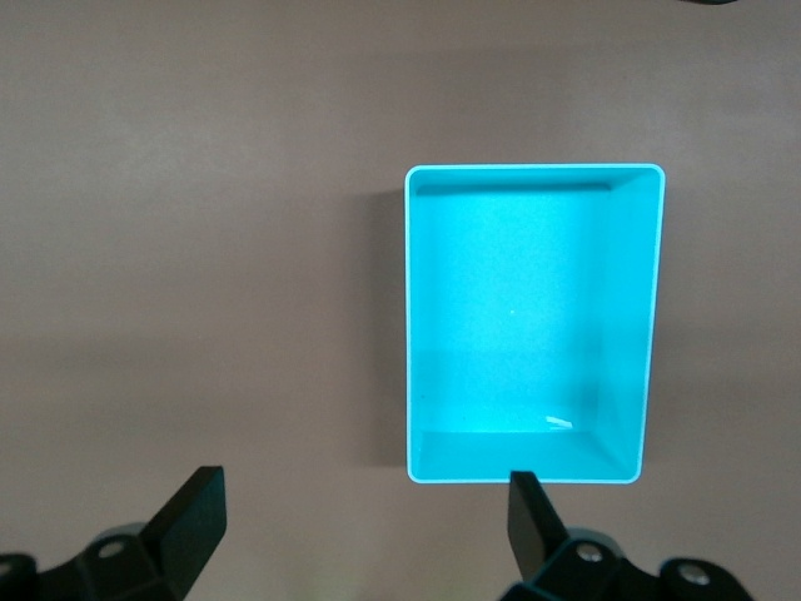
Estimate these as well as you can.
What advance is still needed to bring the fingertips level with the turquoise bin at 532,259? Answer in cm. Use a full sentence.

The approach depth from the fingertips to the turquoise bin at 532,259 is about 39.5 cm.

If the end effector should aim straight at the turquoise bin at 532,259, what in-plane move is needed? Answer in cm. Use a full sentence.

To face the turquoise bin at 532,259 head-on, the hand should translate 16.1 cm right and 6.3 cm up.

